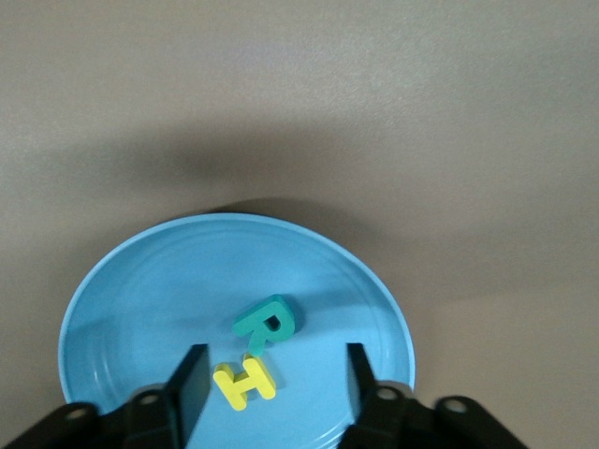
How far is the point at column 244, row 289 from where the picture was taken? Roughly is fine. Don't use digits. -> twenty-one centimetres
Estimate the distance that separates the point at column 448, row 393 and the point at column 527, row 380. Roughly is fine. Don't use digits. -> five centimetres
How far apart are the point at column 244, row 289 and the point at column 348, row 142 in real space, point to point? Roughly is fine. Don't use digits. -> ten centimetres
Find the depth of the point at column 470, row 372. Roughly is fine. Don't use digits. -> twenty-three centimetres
